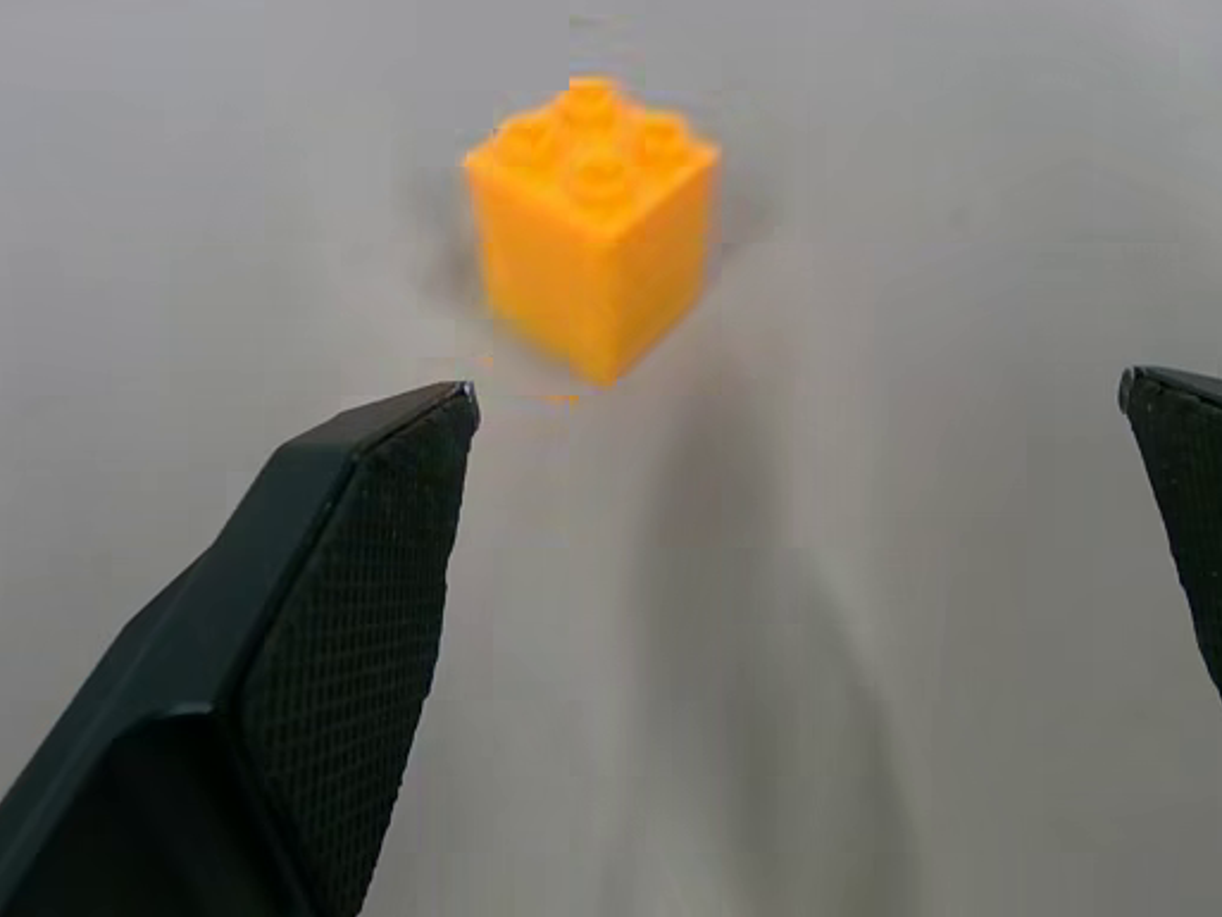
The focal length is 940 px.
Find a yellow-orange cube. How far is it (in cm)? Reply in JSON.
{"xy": [591, 222], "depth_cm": 15.4}
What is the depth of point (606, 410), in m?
0.177
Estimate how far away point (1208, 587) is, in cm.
8.5
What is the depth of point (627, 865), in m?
0.124
